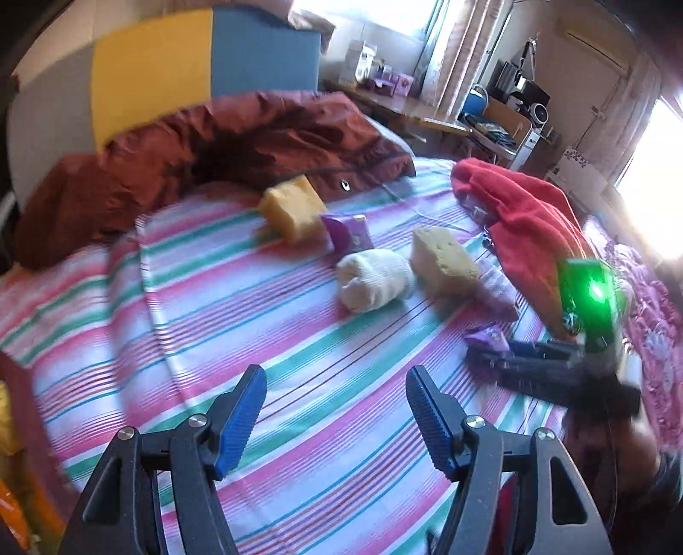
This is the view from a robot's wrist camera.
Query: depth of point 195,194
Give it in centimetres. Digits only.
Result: 29.1
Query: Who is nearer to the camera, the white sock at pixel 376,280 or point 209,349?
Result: point 209,349
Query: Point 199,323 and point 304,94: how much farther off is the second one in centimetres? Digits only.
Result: 11.3
